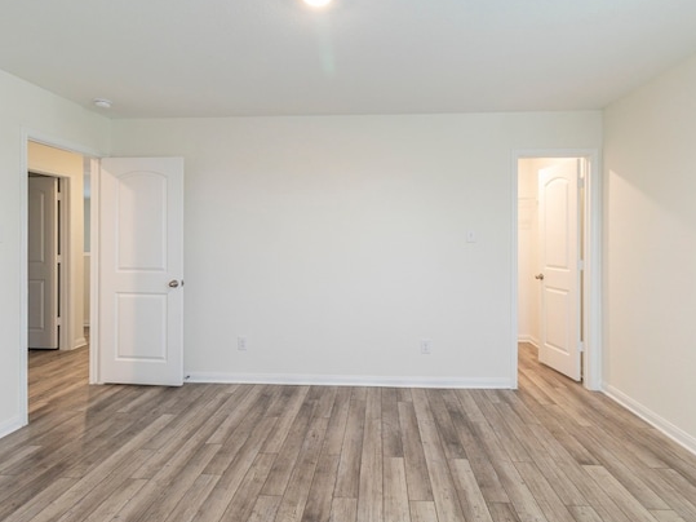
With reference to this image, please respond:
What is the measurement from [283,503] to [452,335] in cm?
211

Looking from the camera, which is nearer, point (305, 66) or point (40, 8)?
point (40, 8)

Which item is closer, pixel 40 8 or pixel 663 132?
pixel 40 8

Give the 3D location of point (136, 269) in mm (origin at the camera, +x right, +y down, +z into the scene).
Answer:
(-1901, 75, 3569)

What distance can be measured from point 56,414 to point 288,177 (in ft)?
8.47

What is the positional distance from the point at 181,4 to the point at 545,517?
9.76 feet

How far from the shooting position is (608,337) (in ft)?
11.0

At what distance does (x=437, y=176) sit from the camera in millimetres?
3529

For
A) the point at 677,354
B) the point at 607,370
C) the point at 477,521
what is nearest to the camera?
the point at 477,521

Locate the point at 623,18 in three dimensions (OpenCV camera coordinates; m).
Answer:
(1.42, -1.25, 2.03)

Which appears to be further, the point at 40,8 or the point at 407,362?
the point at 407,362

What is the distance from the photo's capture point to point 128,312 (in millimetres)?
3589

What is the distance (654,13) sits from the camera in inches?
78.3

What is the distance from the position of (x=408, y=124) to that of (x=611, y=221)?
1.90 meters

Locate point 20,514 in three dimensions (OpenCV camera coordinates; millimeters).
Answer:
(-1520, 1175, 1851)

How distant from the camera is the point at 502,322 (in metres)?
3.51

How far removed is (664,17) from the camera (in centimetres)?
202

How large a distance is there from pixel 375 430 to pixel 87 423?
79.8 inches

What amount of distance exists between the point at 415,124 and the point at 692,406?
111 inches

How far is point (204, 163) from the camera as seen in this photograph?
12.0 ft

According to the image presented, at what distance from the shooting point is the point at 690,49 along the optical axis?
2.36 m

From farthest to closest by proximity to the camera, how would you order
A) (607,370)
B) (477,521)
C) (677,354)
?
(607,370)
(677,354)
(477,521)

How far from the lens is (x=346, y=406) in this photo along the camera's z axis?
3.11 meters
